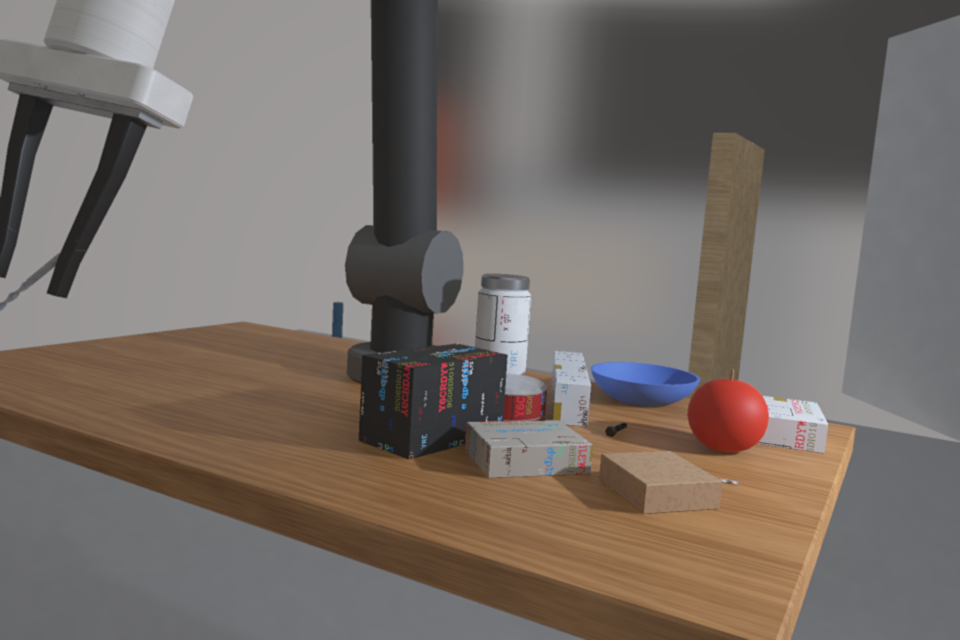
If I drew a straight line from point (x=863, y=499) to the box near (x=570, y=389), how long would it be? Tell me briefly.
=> distance from point (x=863, y=499) to the box near (x=570, y=389) is roughly 318.7 centimetres
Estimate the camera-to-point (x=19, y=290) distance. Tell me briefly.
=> Measured from the camera, point (x=19, y=290) is 51.6 centimetres away.
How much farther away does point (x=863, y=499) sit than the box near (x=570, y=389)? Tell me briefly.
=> The extra depth of point (x=863, y=499) over the box near (x=570, y=389) is 266.1 centimetres.
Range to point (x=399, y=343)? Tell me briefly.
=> Point (x=399, y=343) is at a depth of 90.2 centimetres.
